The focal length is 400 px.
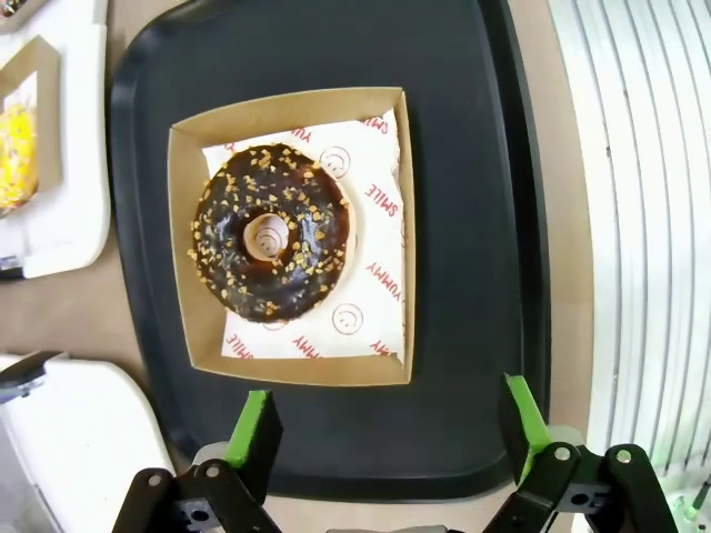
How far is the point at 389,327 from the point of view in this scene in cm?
22.6

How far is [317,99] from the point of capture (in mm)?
199

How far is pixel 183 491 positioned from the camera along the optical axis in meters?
0.097

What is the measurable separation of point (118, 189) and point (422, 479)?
0.942 ft

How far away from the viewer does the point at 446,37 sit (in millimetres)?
195

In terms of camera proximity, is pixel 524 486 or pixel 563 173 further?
pixel 563 173

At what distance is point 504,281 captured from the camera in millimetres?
210

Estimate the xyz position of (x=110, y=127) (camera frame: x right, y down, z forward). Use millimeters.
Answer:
(-176, -104, 239)

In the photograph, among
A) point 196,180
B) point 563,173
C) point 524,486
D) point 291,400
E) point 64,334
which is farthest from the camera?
point 64,334

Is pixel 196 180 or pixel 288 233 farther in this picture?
pixel 196 180

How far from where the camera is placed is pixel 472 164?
0.204 metres

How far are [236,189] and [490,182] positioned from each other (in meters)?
0.133

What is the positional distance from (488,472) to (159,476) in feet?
0.666

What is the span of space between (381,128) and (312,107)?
0.128ft

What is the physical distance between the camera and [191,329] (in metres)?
0.225

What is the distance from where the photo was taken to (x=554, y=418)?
211 millimetres

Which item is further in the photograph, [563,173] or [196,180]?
[196,180]

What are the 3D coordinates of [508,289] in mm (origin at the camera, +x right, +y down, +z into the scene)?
(84, 9, 210)

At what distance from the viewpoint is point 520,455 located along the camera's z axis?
0.107 m

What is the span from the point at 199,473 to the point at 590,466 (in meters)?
0.110

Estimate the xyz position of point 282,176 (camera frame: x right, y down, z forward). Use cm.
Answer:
(-3.5, -4.7, 19.1)

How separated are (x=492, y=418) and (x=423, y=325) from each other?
0.073m

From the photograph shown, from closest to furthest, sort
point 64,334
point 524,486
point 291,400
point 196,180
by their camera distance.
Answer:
point 524,486
point 196,180
point 291,400
point 64,334
